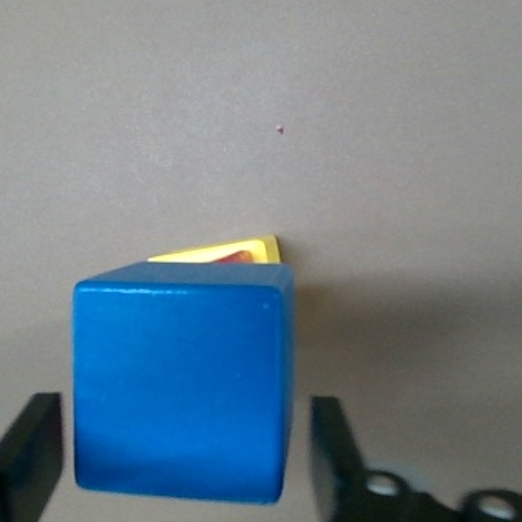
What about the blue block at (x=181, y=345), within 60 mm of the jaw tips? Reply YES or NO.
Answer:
YES
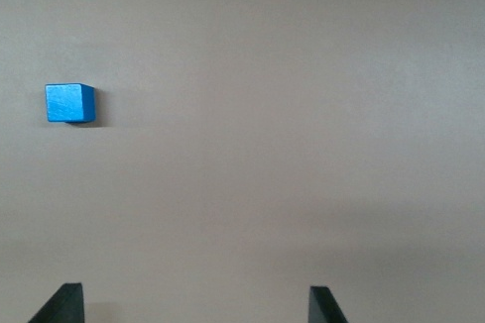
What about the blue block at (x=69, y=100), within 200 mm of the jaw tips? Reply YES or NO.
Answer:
NO
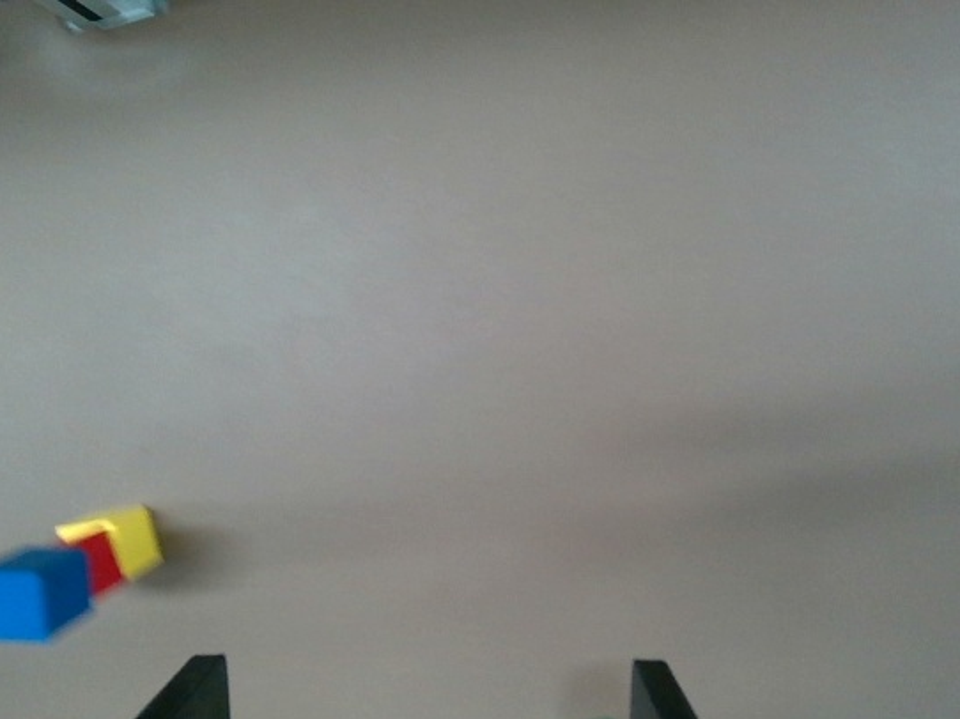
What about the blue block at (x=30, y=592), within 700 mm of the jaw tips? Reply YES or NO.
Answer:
YES
